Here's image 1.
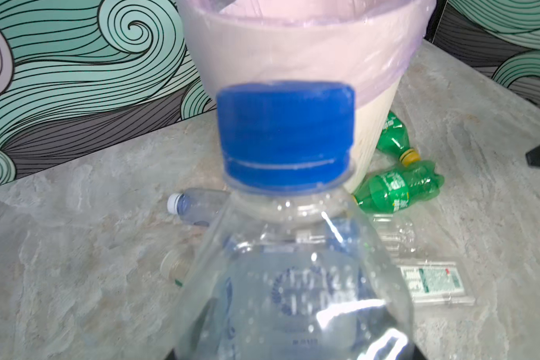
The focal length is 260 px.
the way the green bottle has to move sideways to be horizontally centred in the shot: left.
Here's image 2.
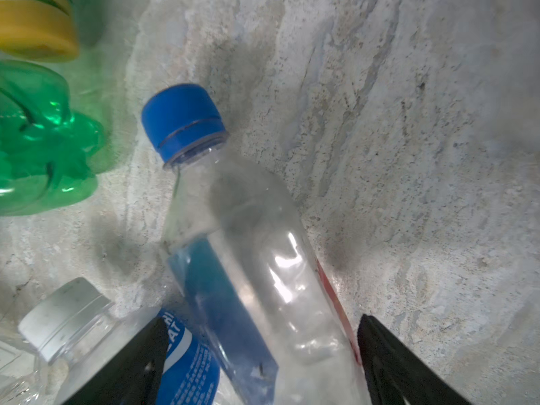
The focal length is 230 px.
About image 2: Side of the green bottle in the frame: left.
